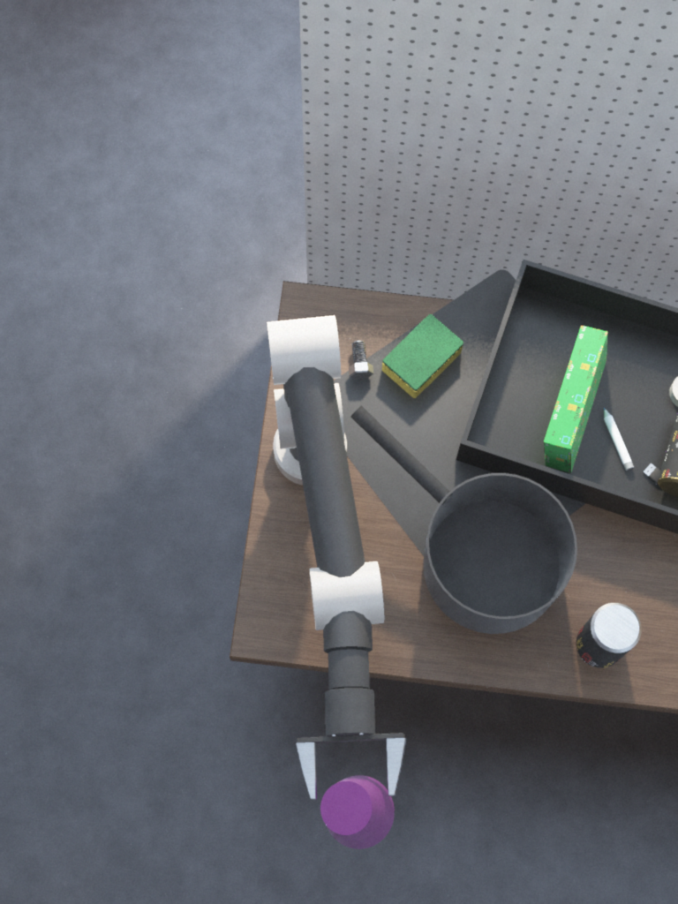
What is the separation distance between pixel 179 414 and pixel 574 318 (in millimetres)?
1005

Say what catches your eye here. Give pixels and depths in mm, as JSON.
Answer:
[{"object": "can", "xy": [608, 635], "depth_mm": 1821}, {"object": "sponge", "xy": [422, 356], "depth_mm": 2034}]

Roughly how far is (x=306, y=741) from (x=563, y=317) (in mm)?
762

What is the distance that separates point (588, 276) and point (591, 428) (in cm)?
70.1

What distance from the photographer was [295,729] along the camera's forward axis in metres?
2.633

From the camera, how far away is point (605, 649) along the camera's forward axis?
1.818 meters

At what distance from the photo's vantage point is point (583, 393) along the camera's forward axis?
195.1cm

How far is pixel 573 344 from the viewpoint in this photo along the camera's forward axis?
6.819 ft

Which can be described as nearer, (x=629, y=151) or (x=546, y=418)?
(x=546, y=418)

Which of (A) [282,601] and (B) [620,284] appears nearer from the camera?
(A) [282,601]

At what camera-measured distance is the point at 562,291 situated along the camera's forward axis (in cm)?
207.9

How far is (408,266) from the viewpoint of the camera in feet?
8.886

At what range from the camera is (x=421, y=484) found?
6.206 feet

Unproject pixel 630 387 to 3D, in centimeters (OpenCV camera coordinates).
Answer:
(42.7, -9.4, 205.8)

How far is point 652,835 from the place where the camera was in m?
2.577

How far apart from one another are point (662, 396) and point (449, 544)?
1.272ft

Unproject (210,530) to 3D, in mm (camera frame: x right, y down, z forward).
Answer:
(-252, 153, 2754)

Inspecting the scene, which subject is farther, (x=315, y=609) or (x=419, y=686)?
(x=419, y=686)
